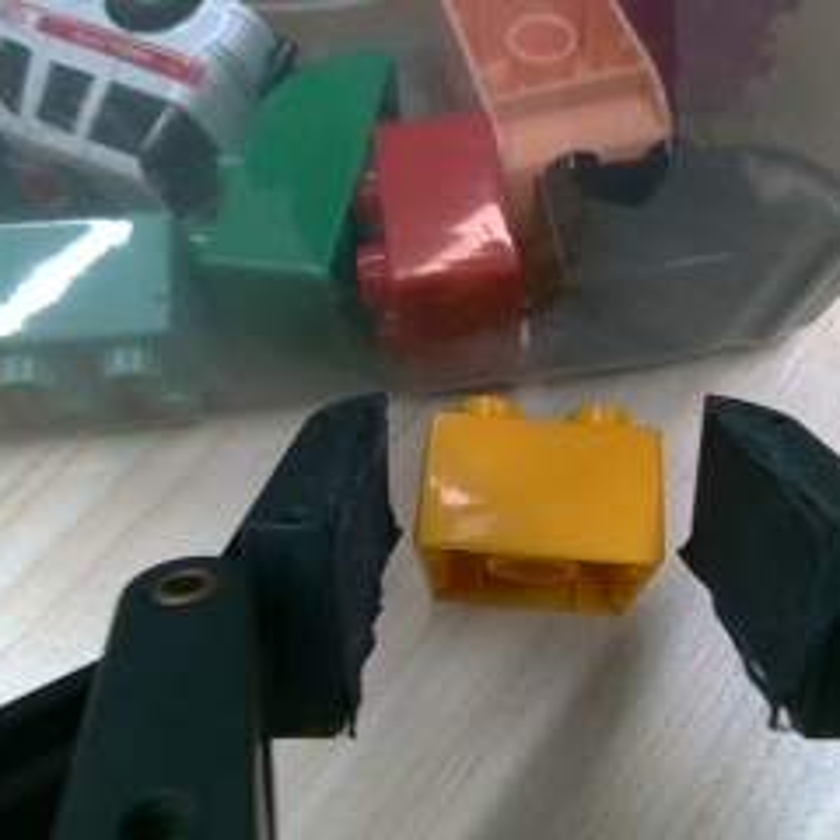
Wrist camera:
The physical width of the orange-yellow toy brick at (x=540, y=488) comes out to 2.9 cm.
